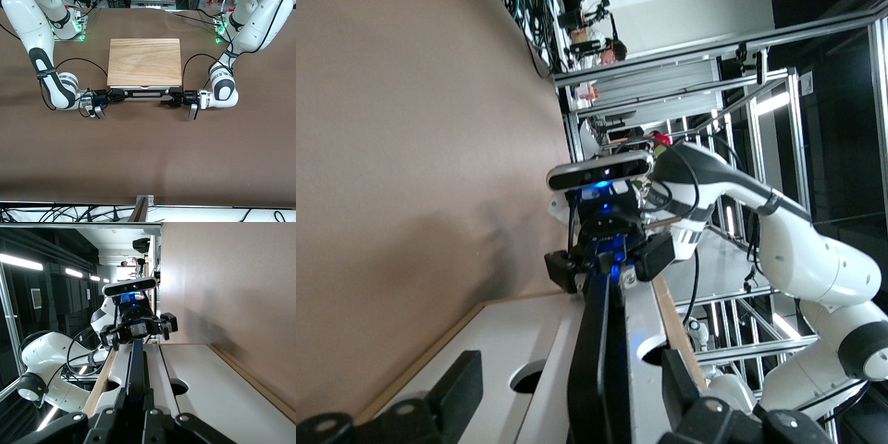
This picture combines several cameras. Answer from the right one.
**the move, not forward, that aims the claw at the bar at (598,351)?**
right by 0.012 m; up by 0.007 m

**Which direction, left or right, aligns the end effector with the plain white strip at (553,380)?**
left

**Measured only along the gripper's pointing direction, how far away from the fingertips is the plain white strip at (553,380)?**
0.042 m

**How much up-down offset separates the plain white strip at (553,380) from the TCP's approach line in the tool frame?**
down by 0.031 m

